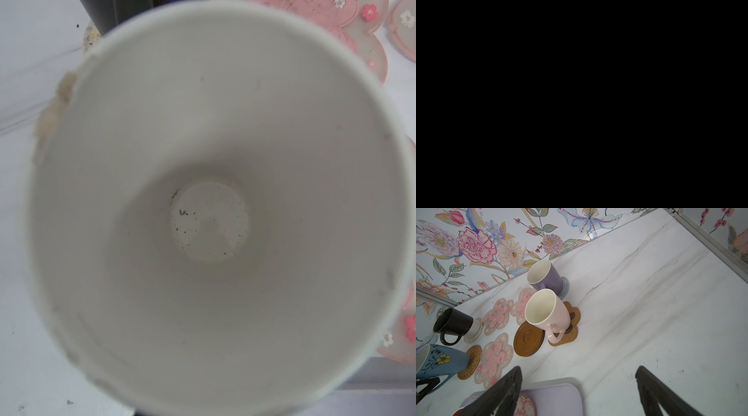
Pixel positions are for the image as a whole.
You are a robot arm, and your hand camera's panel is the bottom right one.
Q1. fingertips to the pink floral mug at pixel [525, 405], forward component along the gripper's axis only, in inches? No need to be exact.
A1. Approximately 3 inches.

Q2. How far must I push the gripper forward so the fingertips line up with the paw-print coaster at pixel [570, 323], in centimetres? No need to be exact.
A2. Approximately 20 centimetres.

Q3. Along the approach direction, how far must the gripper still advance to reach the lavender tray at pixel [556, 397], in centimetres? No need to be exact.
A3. Approximately 8 centimetres.

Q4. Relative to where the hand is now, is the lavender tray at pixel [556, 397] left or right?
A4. Left.

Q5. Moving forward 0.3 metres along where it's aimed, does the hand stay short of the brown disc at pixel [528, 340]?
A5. No.

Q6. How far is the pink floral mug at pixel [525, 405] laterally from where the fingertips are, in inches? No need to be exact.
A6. Left: 4 inches.

